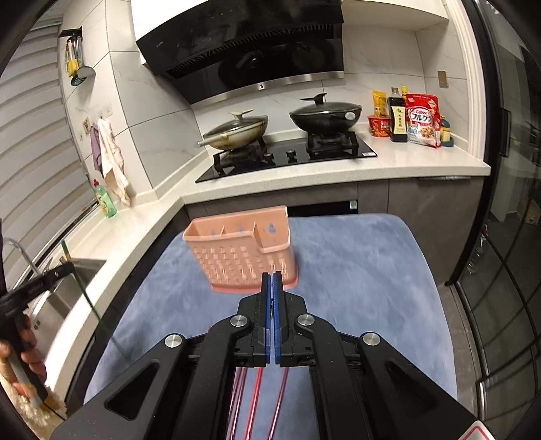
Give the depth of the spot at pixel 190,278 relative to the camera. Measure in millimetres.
471 mm.
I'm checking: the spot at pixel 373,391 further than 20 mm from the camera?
Yes.
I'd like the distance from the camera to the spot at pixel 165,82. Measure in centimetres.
81.7 cm.
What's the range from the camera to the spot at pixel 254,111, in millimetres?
1082 mm.
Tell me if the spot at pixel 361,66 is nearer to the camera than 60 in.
Yes.
